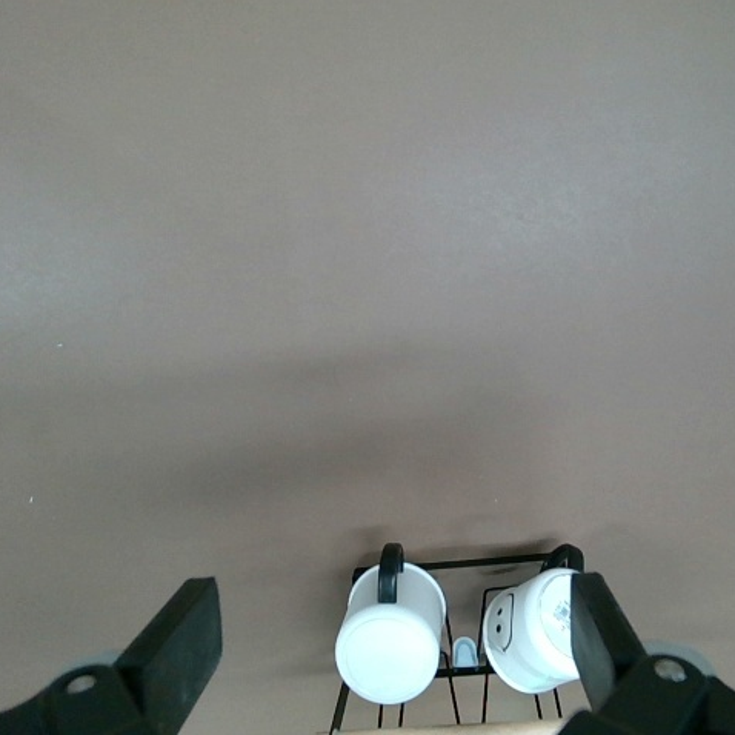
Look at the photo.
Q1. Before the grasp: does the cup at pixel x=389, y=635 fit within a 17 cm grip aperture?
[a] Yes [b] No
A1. a

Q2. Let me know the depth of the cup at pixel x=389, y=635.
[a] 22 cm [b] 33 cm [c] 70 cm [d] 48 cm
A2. d

